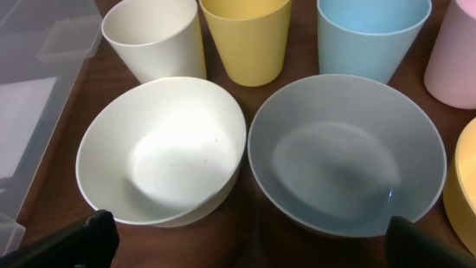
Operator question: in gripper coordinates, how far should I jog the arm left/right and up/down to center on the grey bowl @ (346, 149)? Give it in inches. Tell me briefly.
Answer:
Move 3.1 inches right and 1.3 inches down.
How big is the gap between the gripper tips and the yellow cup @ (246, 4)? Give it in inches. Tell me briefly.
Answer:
9.1 inches in a straight line.
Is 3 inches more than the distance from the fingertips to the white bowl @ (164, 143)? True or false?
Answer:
false
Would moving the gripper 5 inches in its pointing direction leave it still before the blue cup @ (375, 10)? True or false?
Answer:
true
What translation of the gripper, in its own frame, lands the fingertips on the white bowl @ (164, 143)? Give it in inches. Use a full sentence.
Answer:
Move the gripper 2.9 inches left, 1.6 inches down and 6.0 inches forward.
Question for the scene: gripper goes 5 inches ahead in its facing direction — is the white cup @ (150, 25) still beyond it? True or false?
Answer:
true
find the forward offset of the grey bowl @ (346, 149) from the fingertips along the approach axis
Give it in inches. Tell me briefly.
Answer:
The grey bowl @ (346, 149) is 5.1 inches ahead.
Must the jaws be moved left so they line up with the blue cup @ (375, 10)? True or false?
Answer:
false
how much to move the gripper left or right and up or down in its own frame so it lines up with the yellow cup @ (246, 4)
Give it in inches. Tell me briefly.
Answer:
You'd move 0.1 inches left and 2.9 inches up.
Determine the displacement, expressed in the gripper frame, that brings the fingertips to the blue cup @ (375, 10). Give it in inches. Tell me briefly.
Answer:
Shift 4.2 inches right, 2.7 inches up and 7.2 inches forward.
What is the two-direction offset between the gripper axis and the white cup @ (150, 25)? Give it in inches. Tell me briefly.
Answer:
Go 3.5 inches left and 2.2 inches up.
